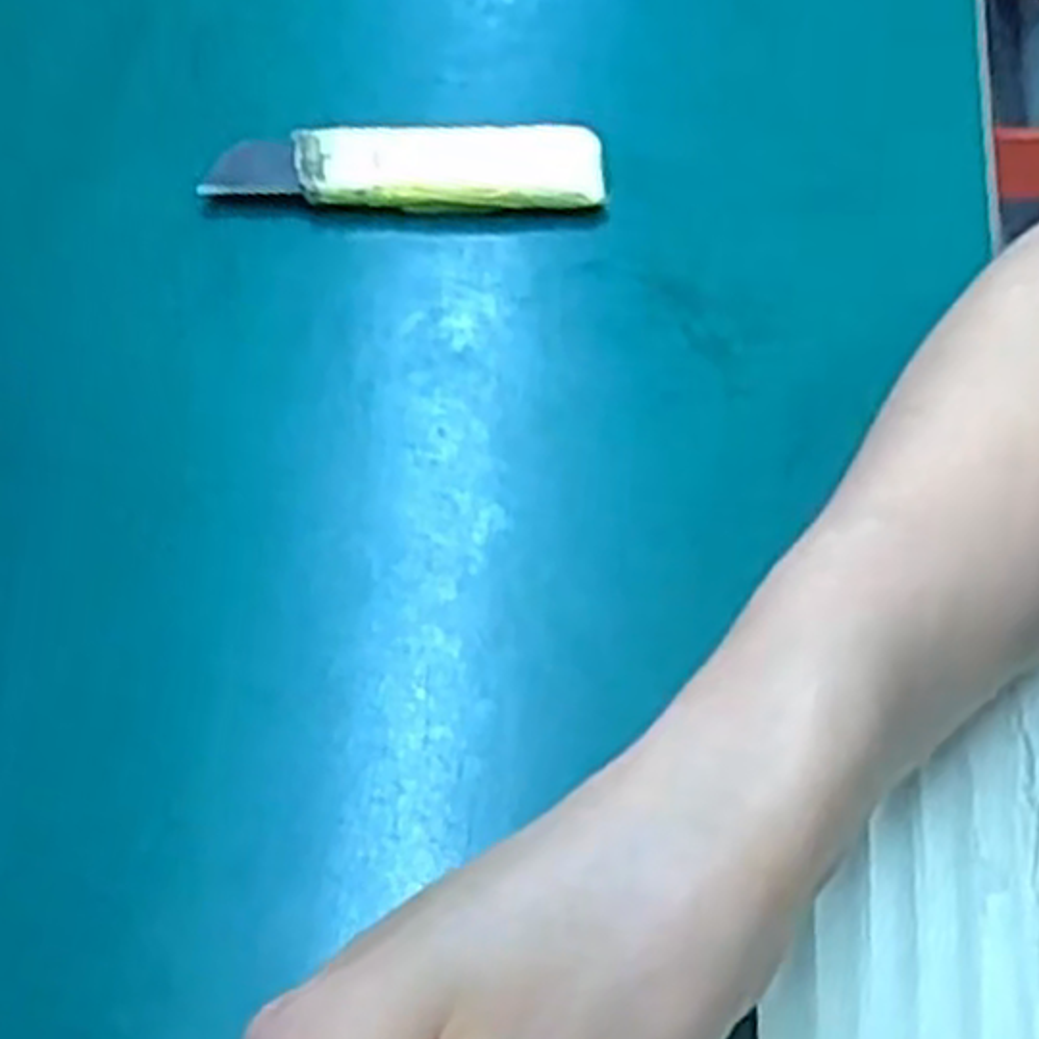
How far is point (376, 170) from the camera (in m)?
0.384
